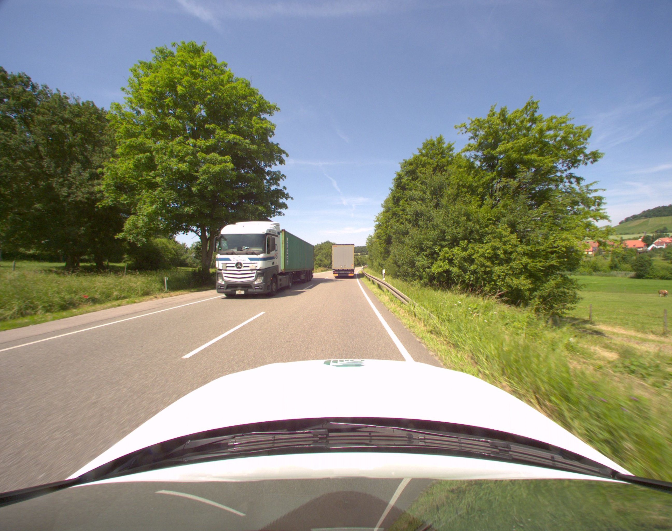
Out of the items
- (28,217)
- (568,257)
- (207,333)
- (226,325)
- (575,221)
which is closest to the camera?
(207,333)

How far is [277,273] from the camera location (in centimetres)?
1356

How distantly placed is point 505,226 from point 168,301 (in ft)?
51.3

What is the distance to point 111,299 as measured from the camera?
45.2ft

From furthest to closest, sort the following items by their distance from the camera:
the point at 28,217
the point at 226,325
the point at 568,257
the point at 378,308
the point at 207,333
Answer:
the point at 28,217 > the point at 568,257 > the point at 378,308 > the point at 226,325 > the point at 207,333

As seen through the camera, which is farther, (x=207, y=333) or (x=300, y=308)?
(x=300, y=308)

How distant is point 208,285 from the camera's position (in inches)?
789

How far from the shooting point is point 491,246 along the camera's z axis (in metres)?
11.2

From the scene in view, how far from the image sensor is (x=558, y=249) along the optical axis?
12336mm

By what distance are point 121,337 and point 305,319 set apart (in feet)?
13.7

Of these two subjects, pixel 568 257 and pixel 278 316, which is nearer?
pixel 278 316

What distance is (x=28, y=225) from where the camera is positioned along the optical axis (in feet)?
55.9

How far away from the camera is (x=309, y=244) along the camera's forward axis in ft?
79.5

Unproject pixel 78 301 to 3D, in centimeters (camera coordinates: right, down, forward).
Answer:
(-1267, 177, 1215)

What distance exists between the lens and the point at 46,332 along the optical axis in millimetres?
6105

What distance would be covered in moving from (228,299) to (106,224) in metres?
19.1

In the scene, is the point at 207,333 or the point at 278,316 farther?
the point at 278,316

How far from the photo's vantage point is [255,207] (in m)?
17.9

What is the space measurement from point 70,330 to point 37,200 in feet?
73.2

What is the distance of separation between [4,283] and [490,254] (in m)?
19.4

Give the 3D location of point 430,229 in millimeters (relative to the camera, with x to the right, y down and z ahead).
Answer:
(4985, -1900, 14004)

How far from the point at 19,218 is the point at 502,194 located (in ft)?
112

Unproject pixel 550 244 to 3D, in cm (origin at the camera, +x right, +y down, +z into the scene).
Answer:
(1029, -92, 1234)
